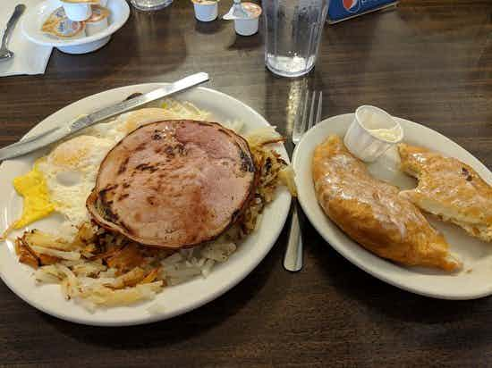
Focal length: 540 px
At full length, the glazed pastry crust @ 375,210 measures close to 0.14 meters.
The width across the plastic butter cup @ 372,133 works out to 0.05 meters.
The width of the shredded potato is 0.14 meters.
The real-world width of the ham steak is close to 0.13 meters.
